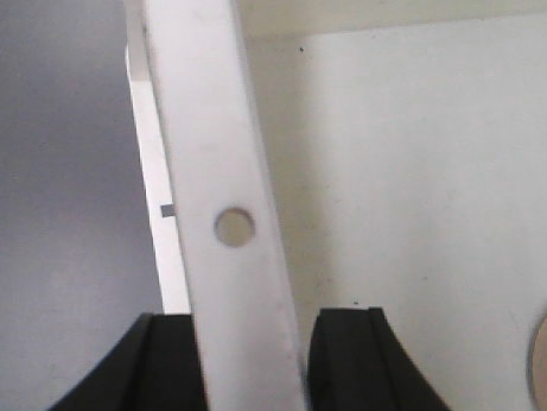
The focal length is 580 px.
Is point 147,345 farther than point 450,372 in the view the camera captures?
No

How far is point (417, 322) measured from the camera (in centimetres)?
31.5

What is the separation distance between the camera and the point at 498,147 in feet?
1.129

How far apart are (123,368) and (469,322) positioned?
0.268 m

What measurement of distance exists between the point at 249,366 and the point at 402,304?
23.9 cm

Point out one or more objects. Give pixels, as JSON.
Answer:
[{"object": "grey floor", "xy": [13, 241]}]

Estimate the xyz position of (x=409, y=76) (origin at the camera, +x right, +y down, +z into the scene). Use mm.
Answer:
(79, -74, 340)

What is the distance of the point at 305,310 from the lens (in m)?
0.304

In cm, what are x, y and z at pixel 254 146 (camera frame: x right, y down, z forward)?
(-0.3, -0.9, 9.4)

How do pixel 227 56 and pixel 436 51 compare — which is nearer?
pixel 227 56

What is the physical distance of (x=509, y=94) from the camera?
1.153 feet

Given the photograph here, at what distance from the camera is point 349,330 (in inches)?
3.80

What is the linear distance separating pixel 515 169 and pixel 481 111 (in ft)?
0.128

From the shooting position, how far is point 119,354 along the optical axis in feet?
0.301

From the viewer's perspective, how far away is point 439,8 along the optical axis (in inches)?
13.13

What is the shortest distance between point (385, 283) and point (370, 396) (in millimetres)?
238

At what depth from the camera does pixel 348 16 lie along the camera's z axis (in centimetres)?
31.6
